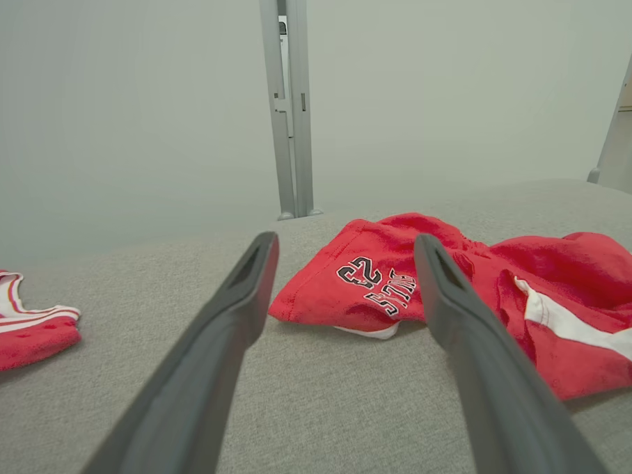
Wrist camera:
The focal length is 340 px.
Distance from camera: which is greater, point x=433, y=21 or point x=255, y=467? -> Point x=433, y=21, I'd say.
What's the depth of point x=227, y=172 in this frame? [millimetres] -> 717 mm from the camera.
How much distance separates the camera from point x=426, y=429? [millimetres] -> Maybe 208 mm.
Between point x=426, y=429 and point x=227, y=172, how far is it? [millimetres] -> I get 622 mm.
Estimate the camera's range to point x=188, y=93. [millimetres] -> 630 mm.
